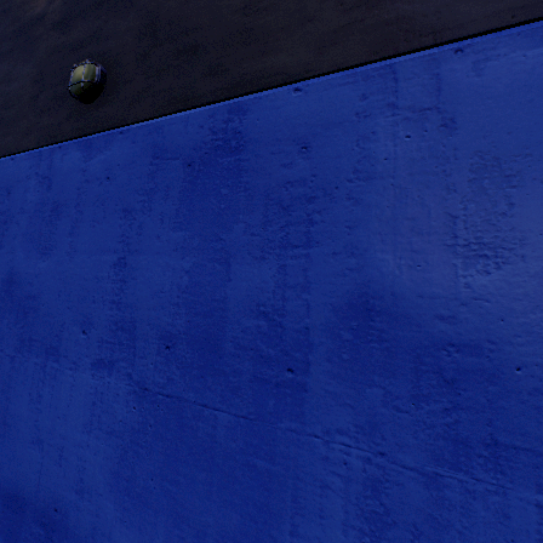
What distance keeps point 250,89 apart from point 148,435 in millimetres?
2851

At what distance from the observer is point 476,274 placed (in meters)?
2.21

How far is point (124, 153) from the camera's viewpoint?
142 inches

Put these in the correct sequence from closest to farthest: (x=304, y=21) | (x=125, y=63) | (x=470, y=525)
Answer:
(x=470, y=525) < (x=304, y=21) < (x=125, y=63)

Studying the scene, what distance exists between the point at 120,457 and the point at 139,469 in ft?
0.73

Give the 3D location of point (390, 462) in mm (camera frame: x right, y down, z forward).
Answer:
(620, 1011, 2287)

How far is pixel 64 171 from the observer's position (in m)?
4.03

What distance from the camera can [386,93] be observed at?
99.6 inches

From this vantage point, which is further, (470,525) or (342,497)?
(342,497)

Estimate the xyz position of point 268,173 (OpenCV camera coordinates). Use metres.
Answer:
(-0.03, -0.73, 2.85)

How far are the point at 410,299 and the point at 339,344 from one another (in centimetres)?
49

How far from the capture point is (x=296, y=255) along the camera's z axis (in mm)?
2671

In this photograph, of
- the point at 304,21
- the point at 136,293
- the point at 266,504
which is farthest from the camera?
the point at 136,293

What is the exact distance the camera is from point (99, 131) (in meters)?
3.84

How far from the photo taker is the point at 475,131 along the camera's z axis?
2282 mm

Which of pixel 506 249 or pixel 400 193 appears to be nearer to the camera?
pixel 506 249

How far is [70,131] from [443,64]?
12.3 ft

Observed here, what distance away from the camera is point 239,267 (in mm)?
2858

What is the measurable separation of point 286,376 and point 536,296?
1.41 m

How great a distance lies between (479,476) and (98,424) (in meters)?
2.74

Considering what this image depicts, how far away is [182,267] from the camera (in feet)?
10.2

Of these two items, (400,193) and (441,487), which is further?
(400,193)

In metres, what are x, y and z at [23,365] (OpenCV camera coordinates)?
(-2.59, 0.98, 3.87)
